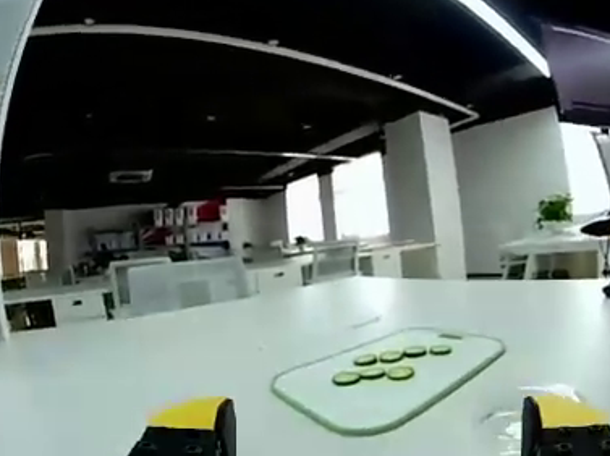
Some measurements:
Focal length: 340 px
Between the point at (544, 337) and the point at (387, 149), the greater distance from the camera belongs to the point at (387, 149).
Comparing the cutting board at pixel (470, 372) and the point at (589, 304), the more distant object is the point at (589, 304).
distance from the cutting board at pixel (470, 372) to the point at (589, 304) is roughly 0.36 meters
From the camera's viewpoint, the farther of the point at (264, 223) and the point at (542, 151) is the point at (264, 223).
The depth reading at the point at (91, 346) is 0.63 meters.
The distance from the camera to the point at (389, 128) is 5.02 meters.
